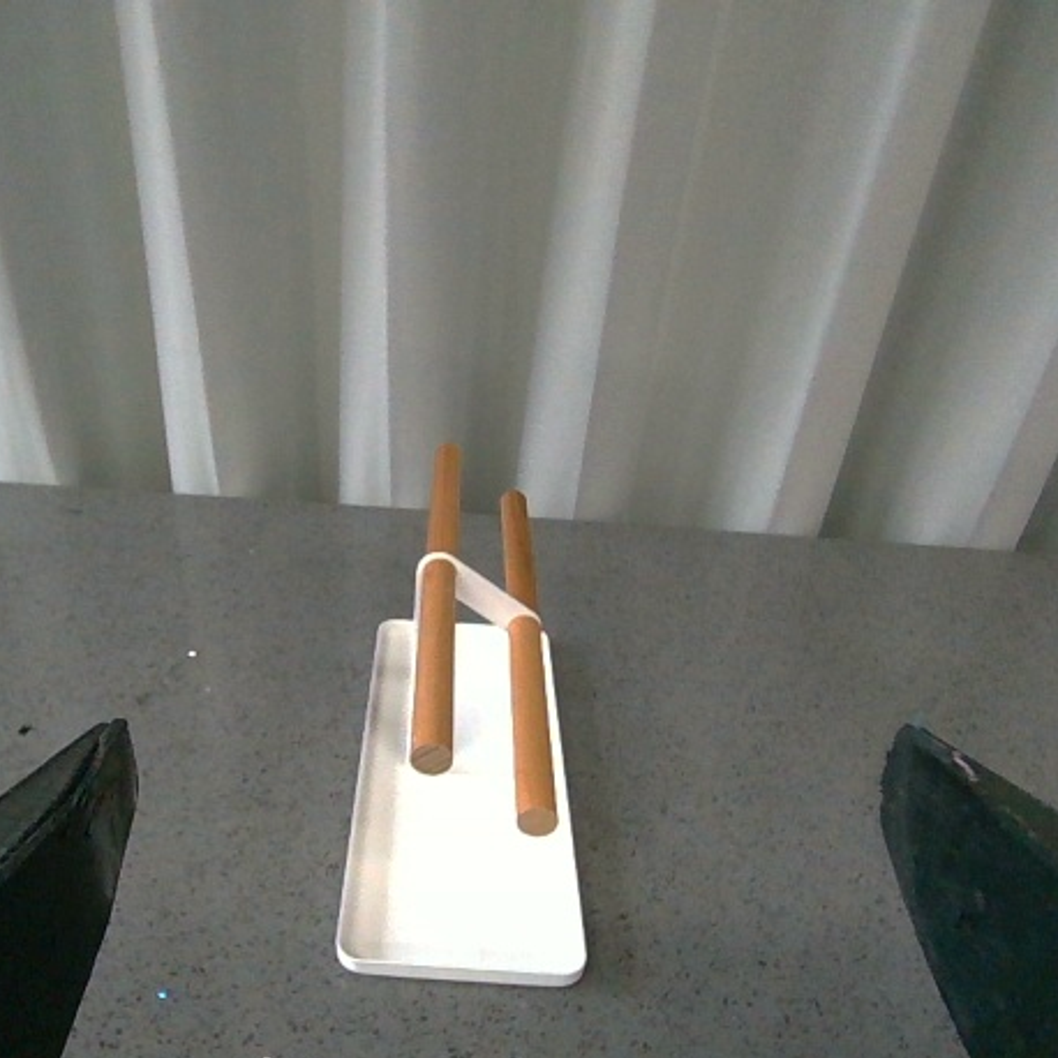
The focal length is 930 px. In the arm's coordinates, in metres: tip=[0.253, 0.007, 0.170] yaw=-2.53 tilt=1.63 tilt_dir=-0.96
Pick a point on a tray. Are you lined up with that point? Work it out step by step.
Tray: pixel (460, 888)
Where the gripper would land if lowered straight down: below the picture
Gap right in the picture ≈ 0.020 m
Gap up in the picture ≈ 0.234 m
Picture right, in the arm's axes = (cos(yaw), sin(yaw)) = (cos(-2.53), sin(-2.53)) = (-0.819, -0.574)
Picture up, in the arm's axes = (-sin(yaw), cos(yaw)) = (0.574, -0.819)
Move = gap right · picture right + gap up · picture up = 0.020 · (-0.819, -0.574) + 0.234 · (0.574, -0.819) = (0.118, -0.203) m
Target = tip + move = (0.253, 0.007) + (0.118, -0.203) = (0.371, -0.196) m
Length of the move = √(0.118² + (-0.203)²) = 0.235 m
Lined up (within 0.02 m)? 0.235 ≥ 0.02, so no
